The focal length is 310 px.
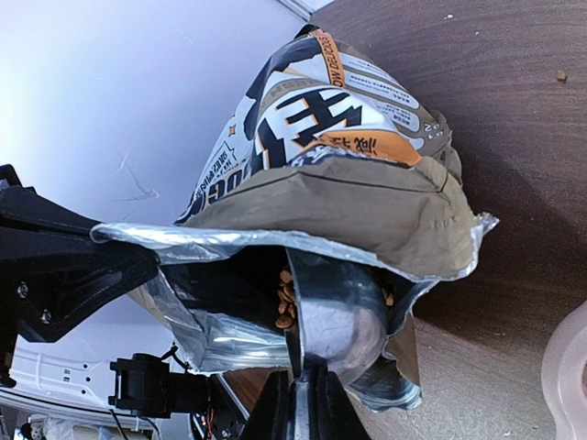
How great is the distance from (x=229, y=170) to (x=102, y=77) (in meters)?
0.384

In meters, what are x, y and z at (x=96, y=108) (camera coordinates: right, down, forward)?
(-0.353, -0.192, 0.443)

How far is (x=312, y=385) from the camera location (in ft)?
0.269

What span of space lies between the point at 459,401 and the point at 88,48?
0.694 metres

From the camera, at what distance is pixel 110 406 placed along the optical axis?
294mm

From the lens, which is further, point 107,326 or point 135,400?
point 107,326

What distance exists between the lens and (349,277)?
0.099 metres

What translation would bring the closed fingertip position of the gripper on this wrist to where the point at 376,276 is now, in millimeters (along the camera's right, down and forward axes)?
(26, -34, 14)

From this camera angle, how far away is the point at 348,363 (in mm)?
92

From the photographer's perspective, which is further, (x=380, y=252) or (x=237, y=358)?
(x=237, y=358)

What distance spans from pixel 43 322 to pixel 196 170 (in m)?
0.493

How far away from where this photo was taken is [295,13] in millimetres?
613

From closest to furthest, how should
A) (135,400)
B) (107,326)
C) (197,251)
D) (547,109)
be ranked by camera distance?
(197,251) < (547,109) < (135,400) < (107,326)

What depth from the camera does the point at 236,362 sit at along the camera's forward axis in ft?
0.505

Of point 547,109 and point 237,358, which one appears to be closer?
point 237,358

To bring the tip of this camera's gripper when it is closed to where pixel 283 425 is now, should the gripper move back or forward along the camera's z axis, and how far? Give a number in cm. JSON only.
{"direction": "back", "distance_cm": 2.7}

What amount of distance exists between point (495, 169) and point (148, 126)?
536 mm

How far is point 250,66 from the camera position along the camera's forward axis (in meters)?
0.588

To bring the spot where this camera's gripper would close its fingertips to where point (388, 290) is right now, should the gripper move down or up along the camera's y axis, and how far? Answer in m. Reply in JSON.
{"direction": "up", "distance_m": 0.028}

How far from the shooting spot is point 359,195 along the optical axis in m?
0.092

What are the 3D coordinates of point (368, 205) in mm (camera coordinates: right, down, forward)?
(21, -4, 90)

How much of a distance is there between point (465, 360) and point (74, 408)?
72.6 centimetres

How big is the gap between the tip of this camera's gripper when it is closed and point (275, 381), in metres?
0.015

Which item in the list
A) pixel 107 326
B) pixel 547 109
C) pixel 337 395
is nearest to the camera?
pixel 337 395

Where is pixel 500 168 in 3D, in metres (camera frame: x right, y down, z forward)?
(0.155, -0.038, 0.202)

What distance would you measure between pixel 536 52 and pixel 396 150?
20.7 centimetres

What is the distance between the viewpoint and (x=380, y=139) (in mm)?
135
